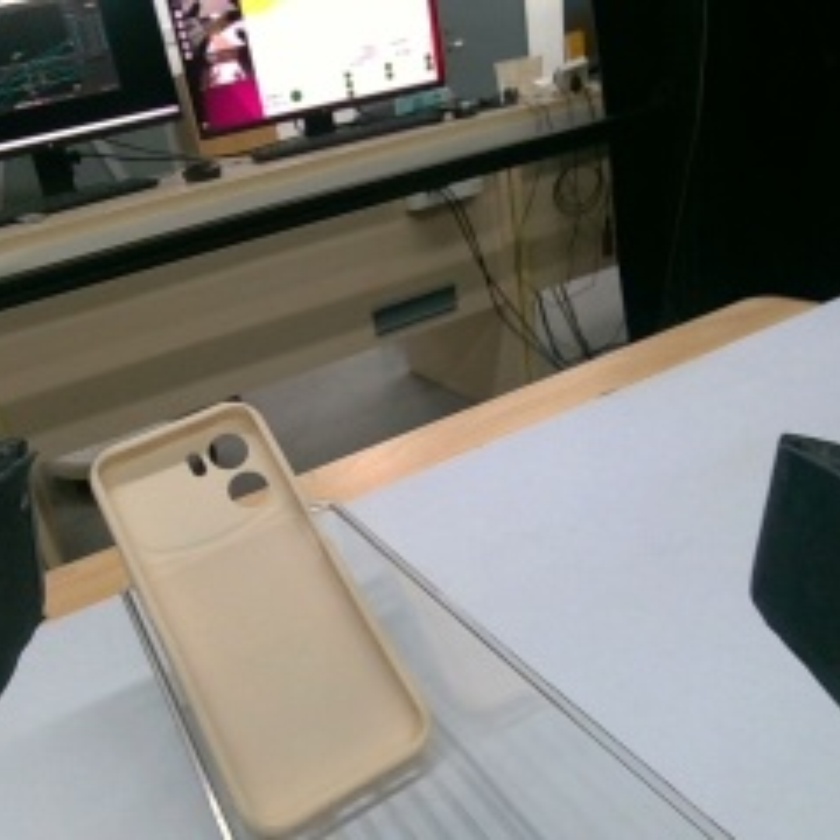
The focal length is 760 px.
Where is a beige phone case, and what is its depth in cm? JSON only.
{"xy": [309, 712], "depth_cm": 29.3}
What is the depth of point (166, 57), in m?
1.708
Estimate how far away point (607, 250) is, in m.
1.859
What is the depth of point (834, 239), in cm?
139.6
